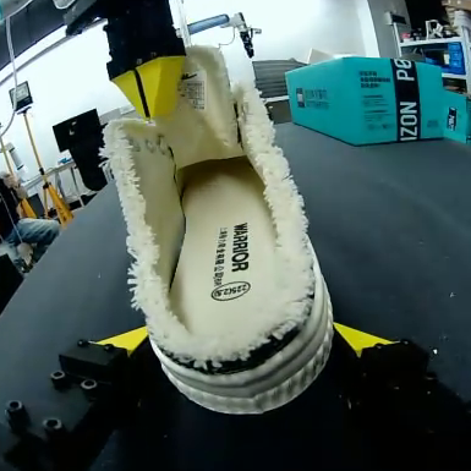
Depth comparison of the shoe tongue at (201,129) and the shoebox at (361,100): the farther is the shoebox.
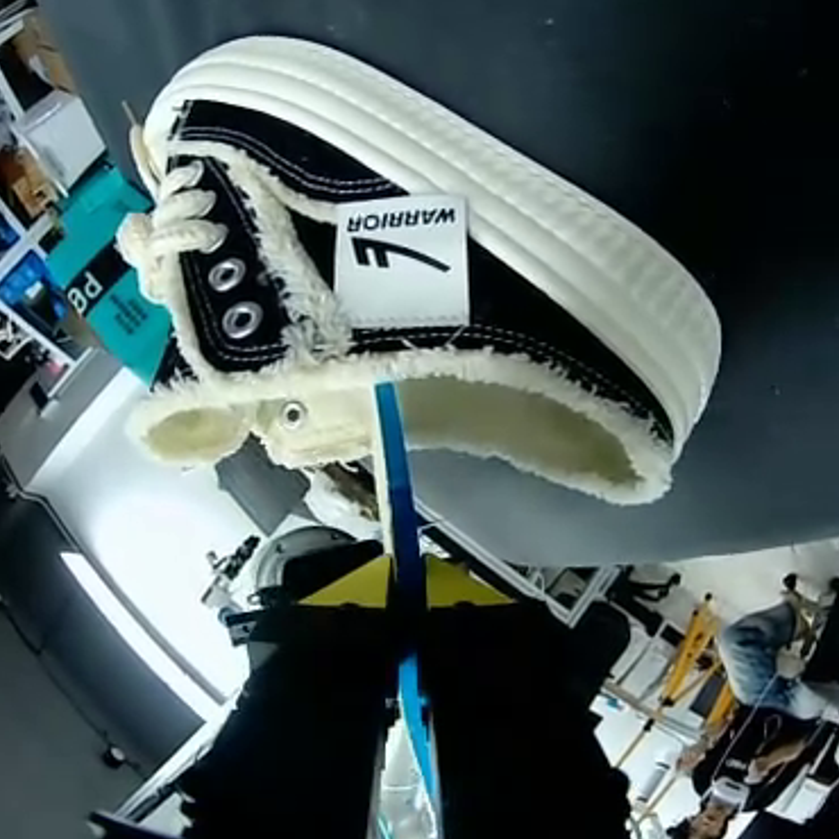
Depth comparison of the white label and the shoebox at (87,266): the farther is the shoebox.
